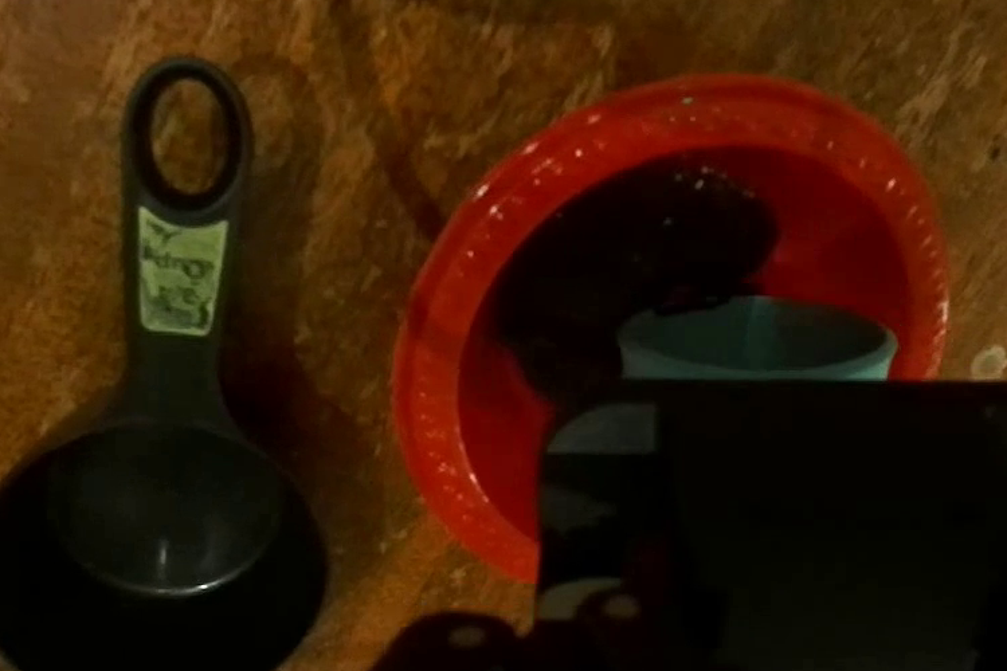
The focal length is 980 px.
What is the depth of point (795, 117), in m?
0.228
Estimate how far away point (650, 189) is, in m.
0.265
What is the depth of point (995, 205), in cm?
30.9
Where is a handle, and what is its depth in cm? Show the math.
Location: (179, 224)
Edge pixels: (165, 417), (193, 58)
Span in the image = √((193 - 165)² + (417 - 58)²) = 360 px
Real span ≈ 7.8 cm
Depth = focal length × real span / span in the image = 980 × 7.8 / 360 = 21.2 cm
